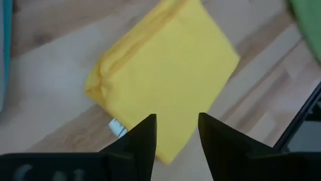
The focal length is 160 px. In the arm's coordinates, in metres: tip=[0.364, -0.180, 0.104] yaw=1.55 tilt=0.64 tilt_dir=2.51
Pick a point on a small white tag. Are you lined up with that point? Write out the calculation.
Small white tag: pixel (117, 127)
Spot straight below the gripper: (136, 119)
Offset right in the picture ≈ -0.024 m
Offset up in the picture ≈ -0.009 m
Picture right, in the arm's axes = (cos(yaw), sin(yaw)) = (cos(1.55), sin(1.55)) = (0.021, 1.000)
Picture up, in the arm's axes = (-sin(yaw), cos(yaw)) = (-1.000, 0.021)
Move = offset right × picture right + offset up × picture up = -0.024 × (0.021, 1.000) + (-0.009) × (-1.000, 0.021) = (0.008, -0.024) m
New position = tip + move = (0.364, -0.180) + (0.008, -0.024) = (0.372, -0.204) m
Length of the move = √(0.008² + (-0.024)²) = 0.025 m
Lined up (within 0.02 m)? 0.025 ≥ 0.02, so no
